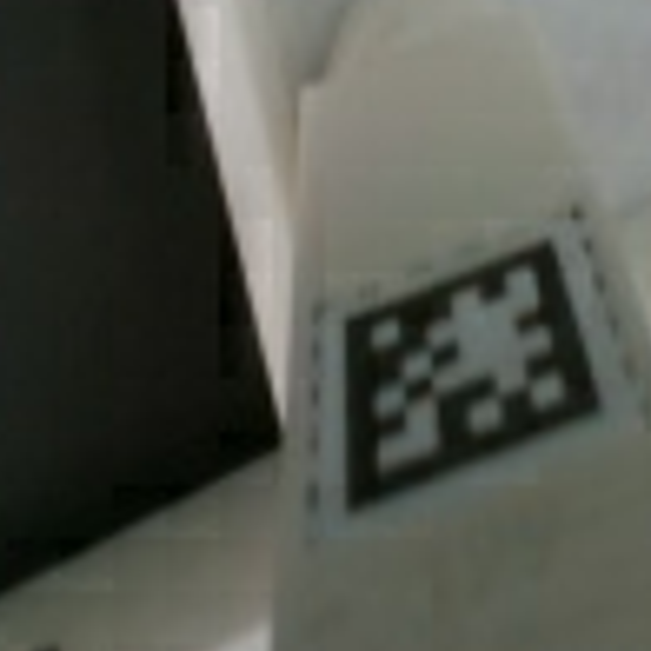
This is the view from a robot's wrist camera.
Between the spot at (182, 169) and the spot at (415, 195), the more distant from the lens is the spot at (182, 169).
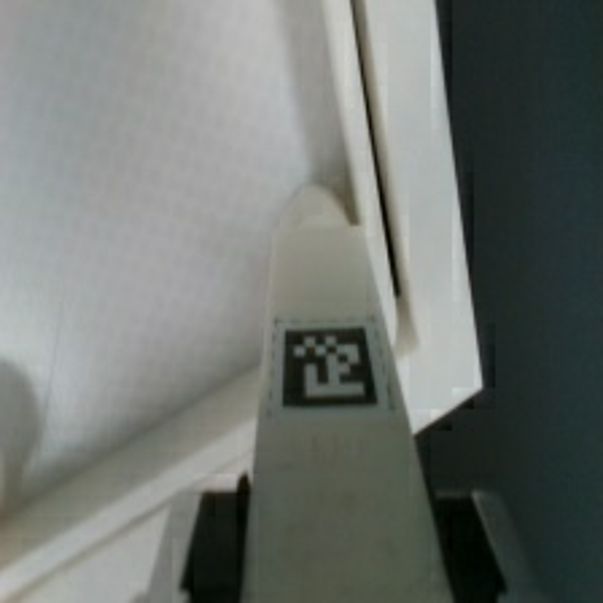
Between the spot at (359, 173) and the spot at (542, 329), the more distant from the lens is the spot at (542, 329).
